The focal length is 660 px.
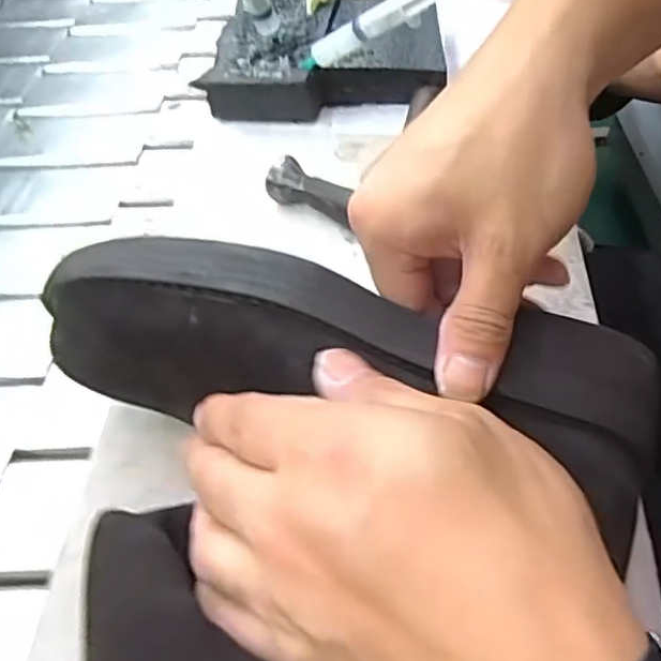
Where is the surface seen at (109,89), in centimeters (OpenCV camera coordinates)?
(-19.6, -22.1, 62.0)

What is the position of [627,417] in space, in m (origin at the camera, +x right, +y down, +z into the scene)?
(0.111, 0.032, 0.240)

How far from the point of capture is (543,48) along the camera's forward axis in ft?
0.665

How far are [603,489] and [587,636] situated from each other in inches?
3.41

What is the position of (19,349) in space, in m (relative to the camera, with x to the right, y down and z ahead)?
(-0.191, 0.006, 0.474)

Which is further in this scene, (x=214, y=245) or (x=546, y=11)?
(x=214, y=245)

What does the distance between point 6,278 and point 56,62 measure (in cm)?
26.8

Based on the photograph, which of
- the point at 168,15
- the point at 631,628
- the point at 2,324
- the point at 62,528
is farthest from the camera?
the point at 168,15

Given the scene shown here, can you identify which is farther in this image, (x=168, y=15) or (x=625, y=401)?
(x=168, y=15)

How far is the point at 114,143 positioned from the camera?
1.879 feet

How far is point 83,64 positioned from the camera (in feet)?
2.133

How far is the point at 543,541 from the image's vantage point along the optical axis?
172mm

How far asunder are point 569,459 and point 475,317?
0.062 m

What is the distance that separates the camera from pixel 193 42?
63.3 cm

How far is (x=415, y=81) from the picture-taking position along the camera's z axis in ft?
1.446

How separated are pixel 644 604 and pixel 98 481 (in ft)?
0.817

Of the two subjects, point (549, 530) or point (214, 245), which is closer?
point (549, 530)

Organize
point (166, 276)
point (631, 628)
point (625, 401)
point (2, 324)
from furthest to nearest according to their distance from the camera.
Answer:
point (2, 324), point (166, 276), point (625, 401), point (631, 628)

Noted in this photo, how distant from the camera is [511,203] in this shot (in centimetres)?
21.5

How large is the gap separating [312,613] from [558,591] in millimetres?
67

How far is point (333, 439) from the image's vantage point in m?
0.197

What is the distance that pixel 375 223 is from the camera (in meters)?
0.239

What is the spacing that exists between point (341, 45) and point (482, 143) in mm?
240
